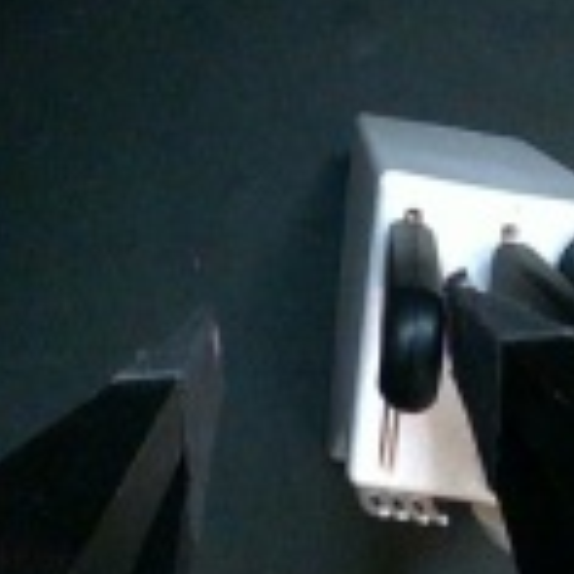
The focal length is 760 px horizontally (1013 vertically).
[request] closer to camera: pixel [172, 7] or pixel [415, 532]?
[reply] pixel [415, 532]
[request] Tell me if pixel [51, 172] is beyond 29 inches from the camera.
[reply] no
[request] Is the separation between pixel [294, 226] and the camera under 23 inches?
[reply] yes
